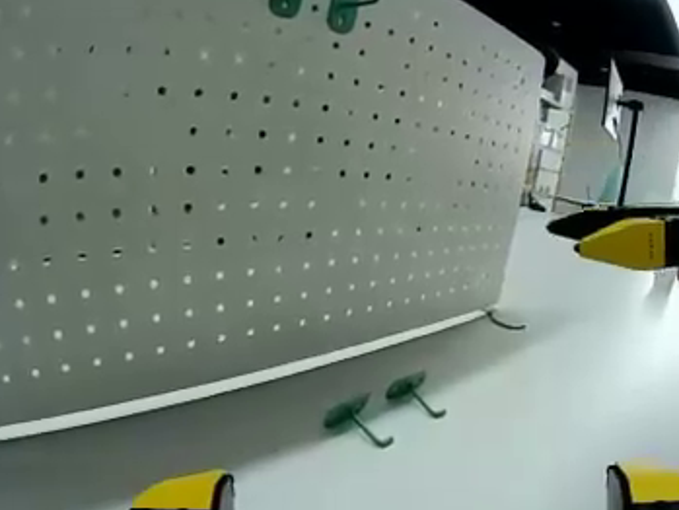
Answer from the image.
(1) What distance is the surface at (x=76, y=197) from the camera at?
Solution: approx. 8.8 inches
(2) What depth would a depth sensor at the camera report for the surface at (x=537, y=76)?
Solution: approx. 18.1 inches
(3) Camera-wise, the white pegboard at (x=179, y=160) or the surface at (x=251, y=308), which is closer?
Solution: the white pegboard at (x=179, y=160)
(4) How far is the white pegboard at (x=179, y=160) located from the surface at (x=537, y=76)?
Solution: approx. 17.6 inches
(5) Which of the surface at (x=290, y=106) or the surface at (x=504, y=306) is the shorter distance from the camera?
Solution: the surface at (x=290, y=106)
(6) What distance is the surface at (x=172, y=335) from the camera at?
Solution: approx. 11.4 inches
